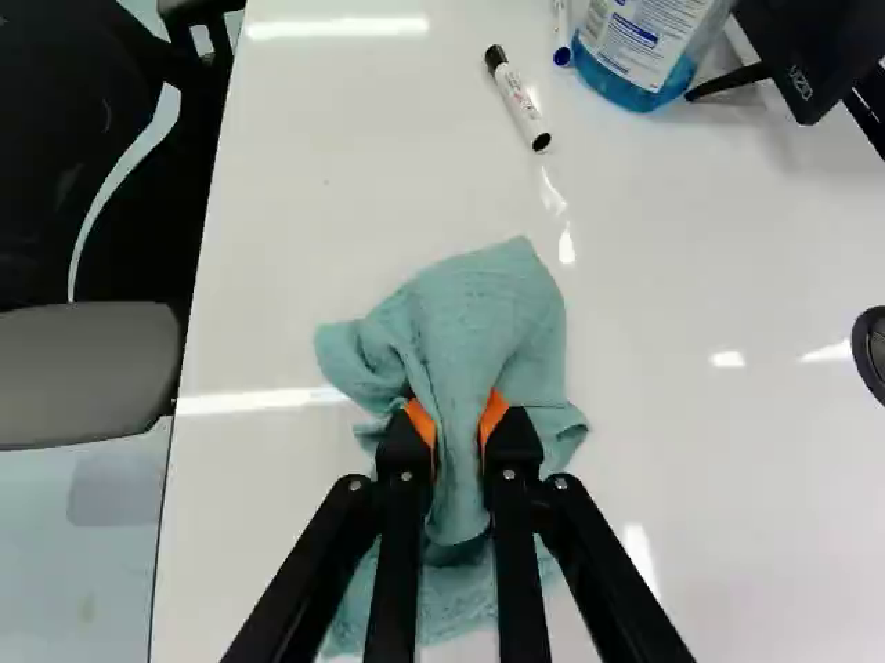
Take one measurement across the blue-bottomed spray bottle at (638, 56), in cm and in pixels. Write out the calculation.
Real size ≈ 11.7 cm
Opposite edges: (566, 56), (704, 56)
Size in the image = 704 - 566 = 138 px
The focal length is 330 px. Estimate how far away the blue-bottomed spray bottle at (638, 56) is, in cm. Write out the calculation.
Depth = focal length × real size / size in the image = 330 × 11.7 / 138 = 28.0 cm
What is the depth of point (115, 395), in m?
0.202
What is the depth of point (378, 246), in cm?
24.7
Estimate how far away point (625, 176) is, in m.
0.273
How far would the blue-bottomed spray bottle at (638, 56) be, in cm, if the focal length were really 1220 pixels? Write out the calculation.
Depth = focal length × real size / size in the image = 1220 × 11.7 / 138 = 103.4 cm
